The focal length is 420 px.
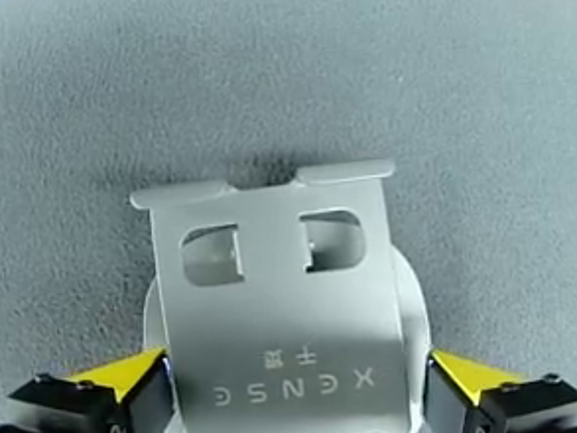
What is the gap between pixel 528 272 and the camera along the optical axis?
4.60 inches

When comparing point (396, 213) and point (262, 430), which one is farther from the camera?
point (396, 213)

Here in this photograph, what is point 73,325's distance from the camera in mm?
114

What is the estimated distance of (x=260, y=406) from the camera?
0.10 metres

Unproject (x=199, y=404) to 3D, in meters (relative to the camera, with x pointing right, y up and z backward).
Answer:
(-0.022, -0.047, -0.095)

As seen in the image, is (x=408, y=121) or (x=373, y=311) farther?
(x=408, y=121)

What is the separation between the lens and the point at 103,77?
4.77 inches

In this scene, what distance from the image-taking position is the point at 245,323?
0.10 meters

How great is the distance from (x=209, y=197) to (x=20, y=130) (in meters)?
0.08

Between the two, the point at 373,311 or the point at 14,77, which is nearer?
the point at 373,311

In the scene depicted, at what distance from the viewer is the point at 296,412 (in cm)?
9.5

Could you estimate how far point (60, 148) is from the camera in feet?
0.39

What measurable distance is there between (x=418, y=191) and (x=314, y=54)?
5.3cm

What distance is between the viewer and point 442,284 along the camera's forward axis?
116 millimetres

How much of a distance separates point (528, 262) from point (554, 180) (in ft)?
0.10

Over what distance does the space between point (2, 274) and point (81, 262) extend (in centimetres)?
3.3

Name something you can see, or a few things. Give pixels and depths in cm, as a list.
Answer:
- metal phone stand (282, 298): 9.8 cm

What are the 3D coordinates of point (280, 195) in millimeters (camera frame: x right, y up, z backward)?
(-2, 5, -100)
